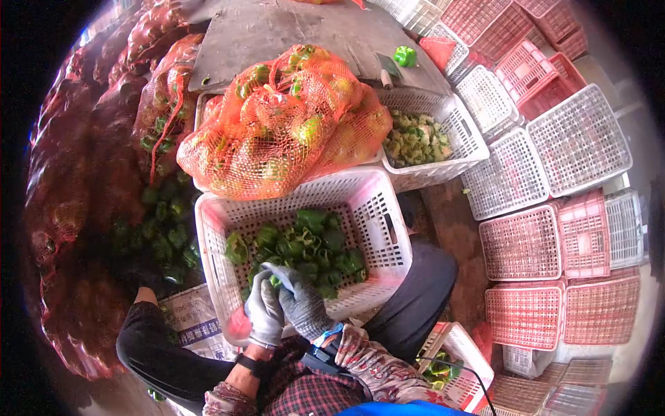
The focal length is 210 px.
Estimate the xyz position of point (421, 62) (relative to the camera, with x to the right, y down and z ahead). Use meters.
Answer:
(0.351, -0.729, 0.675)

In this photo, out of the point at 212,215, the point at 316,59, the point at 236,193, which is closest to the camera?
the point at 236,193

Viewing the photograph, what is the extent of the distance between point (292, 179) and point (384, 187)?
323 mm

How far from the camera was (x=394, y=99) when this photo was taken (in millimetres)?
763

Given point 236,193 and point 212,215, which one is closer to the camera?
point 236,193

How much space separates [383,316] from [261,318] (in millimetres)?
267

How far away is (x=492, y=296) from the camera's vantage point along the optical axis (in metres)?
0.957

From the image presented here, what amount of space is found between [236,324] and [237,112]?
531 mm

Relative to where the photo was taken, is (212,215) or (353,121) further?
(212,215)

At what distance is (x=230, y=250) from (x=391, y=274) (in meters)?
0.558

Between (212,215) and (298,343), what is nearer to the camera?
(298,343)

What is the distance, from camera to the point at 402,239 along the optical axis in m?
0.606

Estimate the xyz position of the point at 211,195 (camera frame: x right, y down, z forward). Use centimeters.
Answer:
(-32.4, -8.2, 45.4)

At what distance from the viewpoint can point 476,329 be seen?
888mm

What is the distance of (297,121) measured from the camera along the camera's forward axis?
358 mm

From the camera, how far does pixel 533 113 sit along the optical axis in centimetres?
65.5

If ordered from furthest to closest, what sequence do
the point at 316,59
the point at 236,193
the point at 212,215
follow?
the point at 212,215 > the point at 316,59 > the point at 236,193

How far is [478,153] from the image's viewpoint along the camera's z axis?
0.745m

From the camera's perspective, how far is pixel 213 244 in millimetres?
524

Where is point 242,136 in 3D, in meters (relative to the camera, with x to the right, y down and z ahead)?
(-0.182, -0.170, 0.333)

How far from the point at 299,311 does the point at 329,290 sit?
1.321 feet

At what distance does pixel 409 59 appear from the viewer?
599 mm

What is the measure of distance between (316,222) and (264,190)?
0.384 metres
